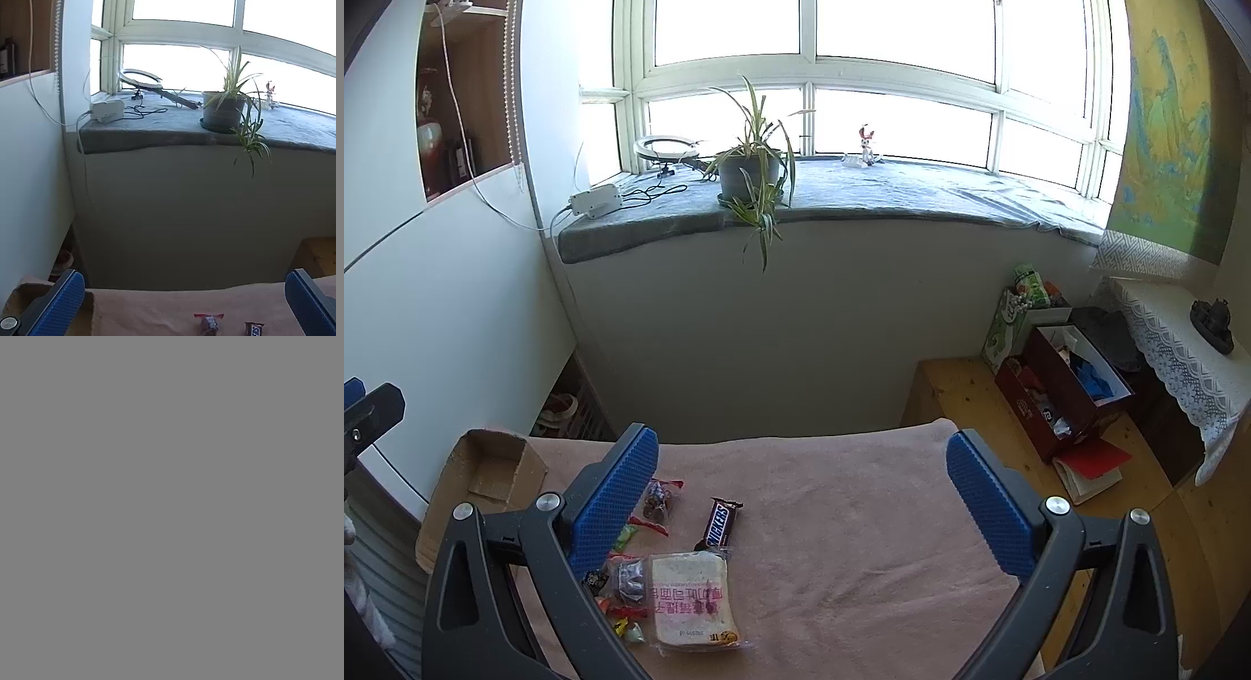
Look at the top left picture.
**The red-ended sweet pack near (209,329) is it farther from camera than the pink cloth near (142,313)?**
no

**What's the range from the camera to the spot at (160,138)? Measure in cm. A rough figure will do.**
75 cm

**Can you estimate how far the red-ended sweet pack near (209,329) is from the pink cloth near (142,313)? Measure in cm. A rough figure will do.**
13 cm

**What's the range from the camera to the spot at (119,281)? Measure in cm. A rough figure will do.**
99 cm

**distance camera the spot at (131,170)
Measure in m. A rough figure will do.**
0.78 m

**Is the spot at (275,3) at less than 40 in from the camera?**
no

